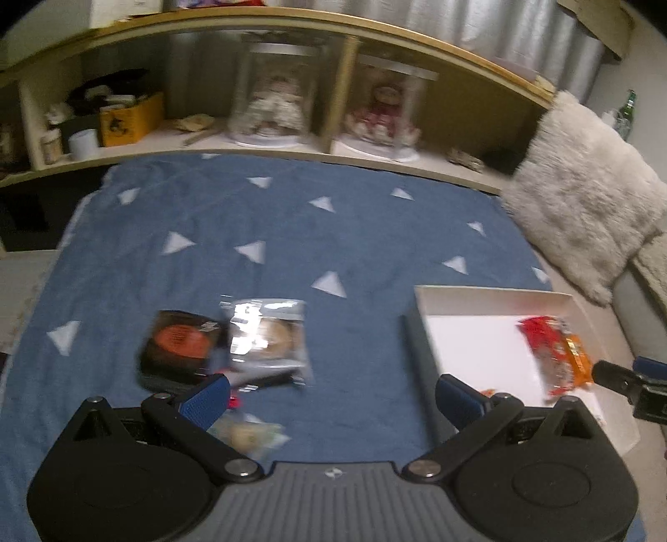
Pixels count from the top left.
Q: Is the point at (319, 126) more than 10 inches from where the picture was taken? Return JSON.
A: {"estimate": true}
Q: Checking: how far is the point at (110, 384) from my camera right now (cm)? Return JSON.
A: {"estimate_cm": 23}
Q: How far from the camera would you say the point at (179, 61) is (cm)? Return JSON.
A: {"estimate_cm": 56}
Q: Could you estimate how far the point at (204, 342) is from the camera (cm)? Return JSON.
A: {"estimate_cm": 26}
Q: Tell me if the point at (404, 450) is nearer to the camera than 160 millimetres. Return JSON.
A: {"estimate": false}
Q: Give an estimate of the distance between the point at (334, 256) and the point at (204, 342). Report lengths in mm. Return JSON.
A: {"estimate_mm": 211}
